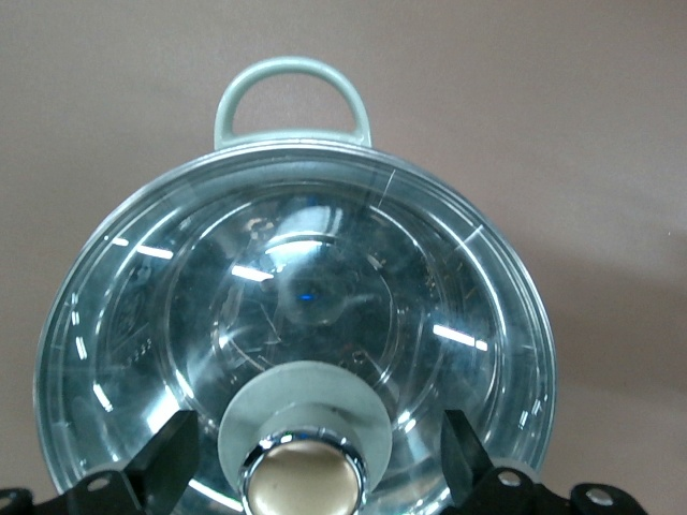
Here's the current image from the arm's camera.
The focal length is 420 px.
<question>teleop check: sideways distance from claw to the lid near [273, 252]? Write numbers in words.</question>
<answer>Left by two centimetres</answer>
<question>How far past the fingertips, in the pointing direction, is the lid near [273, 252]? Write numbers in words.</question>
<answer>Two centimetres</answer>
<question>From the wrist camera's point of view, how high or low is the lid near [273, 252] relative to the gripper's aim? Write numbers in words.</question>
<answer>Up by six centimetres</answer>
